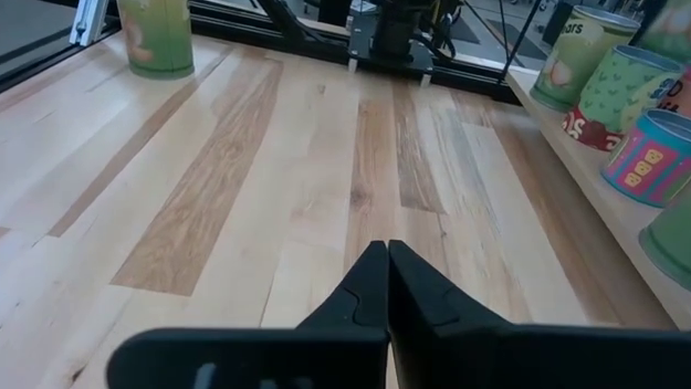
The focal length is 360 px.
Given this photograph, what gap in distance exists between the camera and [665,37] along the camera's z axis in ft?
1.219

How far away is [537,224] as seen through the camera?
32.3 cm

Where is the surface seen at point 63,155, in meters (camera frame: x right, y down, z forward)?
(-0.221, -0.031, 0.280)

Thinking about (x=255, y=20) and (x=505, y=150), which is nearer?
(x=505, y=150)

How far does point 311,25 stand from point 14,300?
52.6 cm

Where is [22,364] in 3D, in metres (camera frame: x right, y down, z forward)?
(-0.152, 0.080, 0.169)

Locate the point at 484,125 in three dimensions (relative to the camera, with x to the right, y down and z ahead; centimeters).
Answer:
(17.9, -8.9, 46.1)

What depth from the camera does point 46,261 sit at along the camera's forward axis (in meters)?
0.210

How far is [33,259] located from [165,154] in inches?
4.81

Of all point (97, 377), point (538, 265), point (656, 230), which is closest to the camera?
point (97, 377)

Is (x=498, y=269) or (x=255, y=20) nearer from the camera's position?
(x=498, y=269)

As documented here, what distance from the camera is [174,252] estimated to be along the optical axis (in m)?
0.231

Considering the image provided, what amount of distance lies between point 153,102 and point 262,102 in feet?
0.359

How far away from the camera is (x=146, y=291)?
20.7 cm

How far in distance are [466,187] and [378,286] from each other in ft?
0.971

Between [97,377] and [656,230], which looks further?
[656,230]

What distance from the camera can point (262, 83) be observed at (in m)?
0.438

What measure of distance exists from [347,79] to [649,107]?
1.088ft

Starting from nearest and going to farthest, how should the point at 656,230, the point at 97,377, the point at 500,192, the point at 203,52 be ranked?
the point at 97,377 → the point at 656,230 → the point at 500,192 → the point at 203,52

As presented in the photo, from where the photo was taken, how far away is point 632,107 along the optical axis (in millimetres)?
326

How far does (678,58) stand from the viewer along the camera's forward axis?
36.5 cm

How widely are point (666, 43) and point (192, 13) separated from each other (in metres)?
0.590

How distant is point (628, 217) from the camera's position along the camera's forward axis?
275 mm
